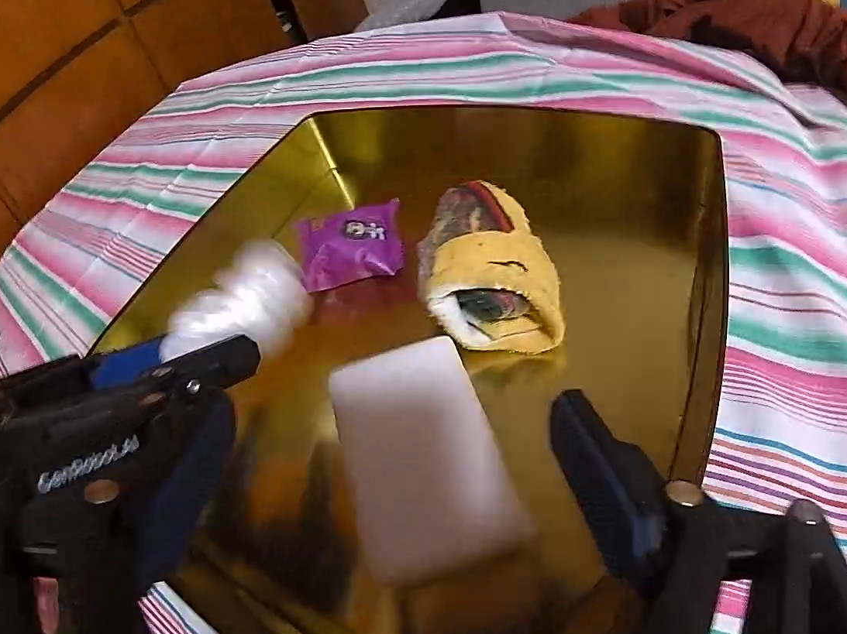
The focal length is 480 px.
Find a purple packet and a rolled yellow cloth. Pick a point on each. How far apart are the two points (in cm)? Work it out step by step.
Purple packet: at (351, 244), depth: about 25.4 cm
Rolled yellow cloth: at (494, 279), depth: about 18.9 cm
Offset across the image: about 6.5 cm
Depth offset = 25.4 - 18.9 = 6.5 cm
Distance = sqrt(offset across the image^2 + depth offset^2) = sqrt(6.5^2 + 6.5^2) = 9.2 cm
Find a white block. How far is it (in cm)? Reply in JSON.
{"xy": [433, 456], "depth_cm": 16.1}
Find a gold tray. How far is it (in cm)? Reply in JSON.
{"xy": [695, 263], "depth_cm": 20.5}
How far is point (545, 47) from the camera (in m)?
0.388
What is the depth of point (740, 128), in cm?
25.1
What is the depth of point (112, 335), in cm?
23.3
